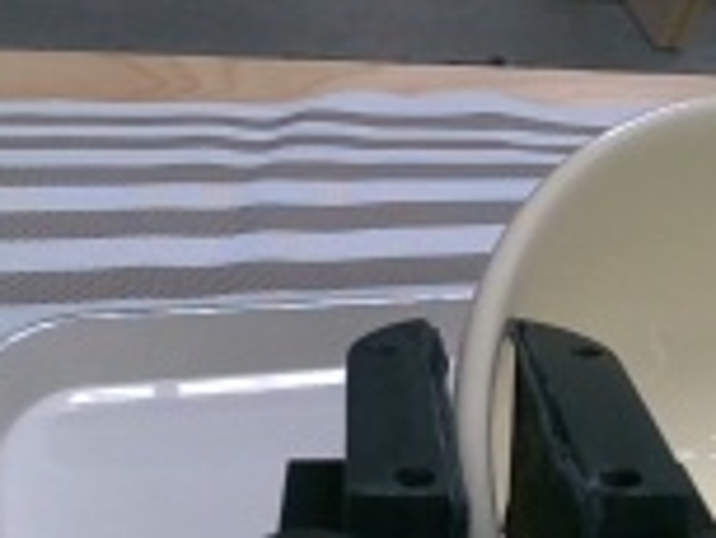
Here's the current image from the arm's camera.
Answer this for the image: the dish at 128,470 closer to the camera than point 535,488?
No
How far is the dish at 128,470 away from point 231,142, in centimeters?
~13.5 cm
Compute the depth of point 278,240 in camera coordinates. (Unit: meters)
Point 278,240 sits about 0.291 m away.
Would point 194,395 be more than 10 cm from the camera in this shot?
Yes
